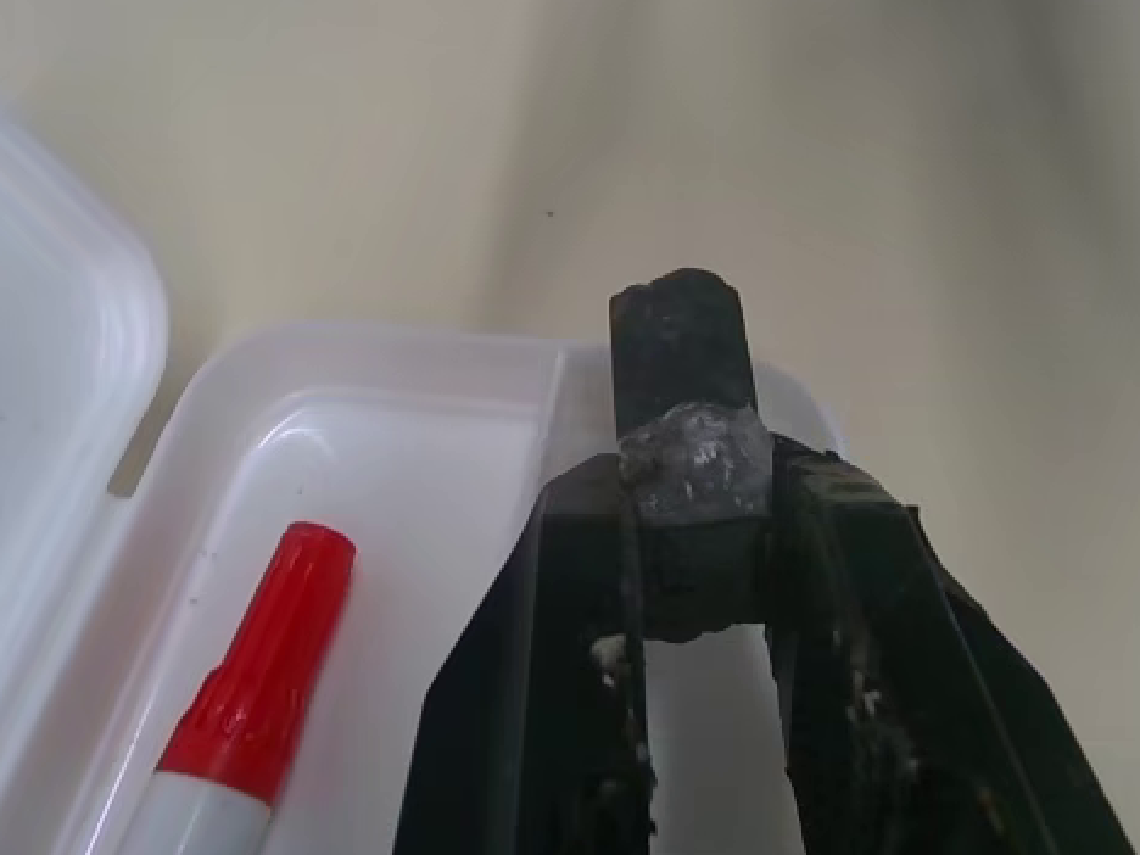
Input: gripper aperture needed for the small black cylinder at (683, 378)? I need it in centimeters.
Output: 1.4cm.
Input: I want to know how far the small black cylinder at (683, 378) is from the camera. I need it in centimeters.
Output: 9.8cm.
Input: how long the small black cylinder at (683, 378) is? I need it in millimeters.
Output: 40mm.
